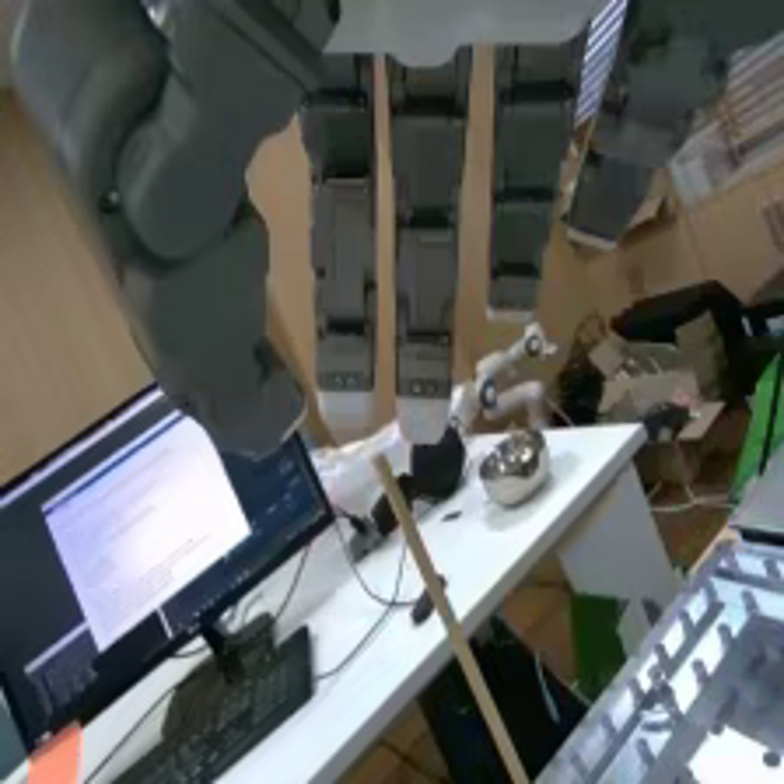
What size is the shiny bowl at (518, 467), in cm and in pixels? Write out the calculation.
Actual size ≈ 9.2 cm
Edges: (496, 445), (540, 489)
Apparent size = √((540 - 496)² + (489 - 445)²) = 62 px
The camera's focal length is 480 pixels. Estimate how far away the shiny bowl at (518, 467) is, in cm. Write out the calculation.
Distance from the camera = focal length × actual size / apparent size = 480 × 9.2 / 62 = 71.2 cm
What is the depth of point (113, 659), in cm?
78.1
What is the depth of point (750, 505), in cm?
34.5
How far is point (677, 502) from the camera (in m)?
1.841
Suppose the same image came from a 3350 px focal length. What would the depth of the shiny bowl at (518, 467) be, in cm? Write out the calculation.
Distance from the camera = focal length × actual size / apparent size = 3350 × 9.2 / 62 = 497.1 cm
